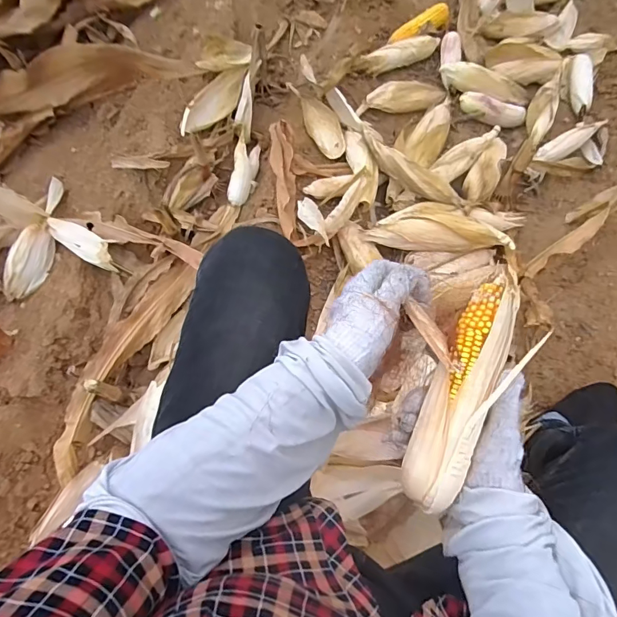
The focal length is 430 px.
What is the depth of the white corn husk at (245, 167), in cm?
103.6
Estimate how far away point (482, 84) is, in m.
1.04
